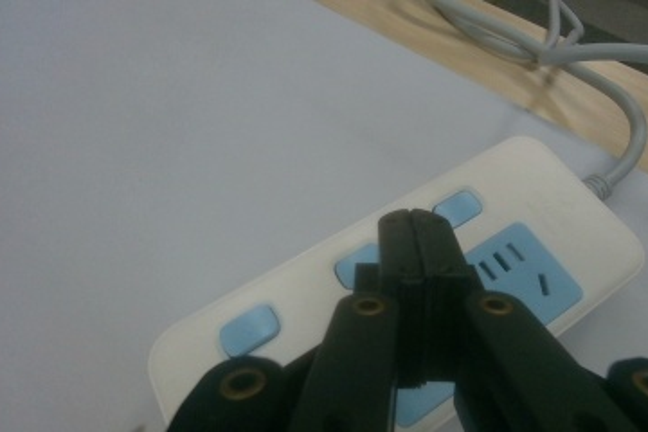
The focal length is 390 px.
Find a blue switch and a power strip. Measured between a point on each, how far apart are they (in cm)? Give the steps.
Blue switch: at (252, 328), depth ~ 12.6 cm
Power strip: at (555, 252), depth ~ 14.0 cm
Offset across the image ~ 10.7 cm
Depth offset = 14.0 - 12.6 = 1.4 cm
Total distance = sqrt(offset across the image**2 + depth offset**2) = sqrt(10.7**2 + 1.4**2) = 10.8 cm
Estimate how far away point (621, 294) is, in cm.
16.6
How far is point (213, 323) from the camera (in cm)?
12.8
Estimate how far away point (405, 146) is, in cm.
20.0
